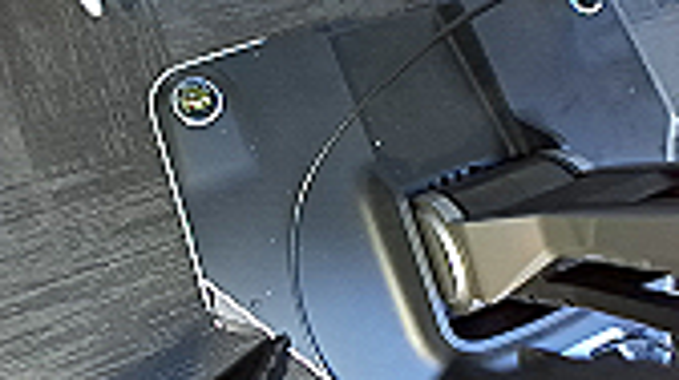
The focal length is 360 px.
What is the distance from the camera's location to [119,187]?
0.64 m

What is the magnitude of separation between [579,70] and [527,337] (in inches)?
13.98

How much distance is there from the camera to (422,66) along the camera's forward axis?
494 mm

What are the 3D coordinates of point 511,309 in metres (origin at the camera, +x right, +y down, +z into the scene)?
(0.203, 0.126, 0.414)

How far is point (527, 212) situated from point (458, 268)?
90mm

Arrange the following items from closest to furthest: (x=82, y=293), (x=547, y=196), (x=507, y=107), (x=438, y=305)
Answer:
(x=547, y=196), (x=438, y=305), (x=507, y=107), (x=82, y=293)

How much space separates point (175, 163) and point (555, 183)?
38.8 centimetres

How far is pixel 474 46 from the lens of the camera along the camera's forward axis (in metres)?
0.48

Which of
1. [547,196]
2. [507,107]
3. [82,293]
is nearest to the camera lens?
[547,196]

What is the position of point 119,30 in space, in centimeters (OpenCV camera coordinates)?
(-39.1, -30.8, 65.2)

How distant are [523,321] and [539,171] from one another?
0.523 feet

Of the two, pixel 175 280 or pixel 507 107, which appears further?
pixel 175 280

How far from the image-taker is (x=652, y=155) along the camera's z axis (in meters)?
0.47

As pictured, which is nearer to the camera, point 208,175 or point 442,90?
point 208,175

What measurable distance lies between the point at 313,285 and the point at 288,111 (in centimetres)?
20.0

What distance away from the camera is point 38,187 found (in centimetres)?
61.6

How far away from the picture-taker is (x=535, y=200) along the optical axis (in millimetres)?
293

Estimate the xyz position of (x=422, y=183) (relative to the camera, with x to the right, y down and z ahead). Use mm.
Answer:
(109, -20, 451)

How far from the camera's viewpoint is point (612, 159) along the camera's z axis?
463 mm

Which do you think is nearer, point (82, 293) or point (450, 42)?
point (450, 42)

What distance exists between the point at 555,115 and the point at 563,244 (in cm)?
30.2

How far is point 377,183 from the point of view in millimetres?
416

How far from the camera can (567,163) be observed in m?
0.36
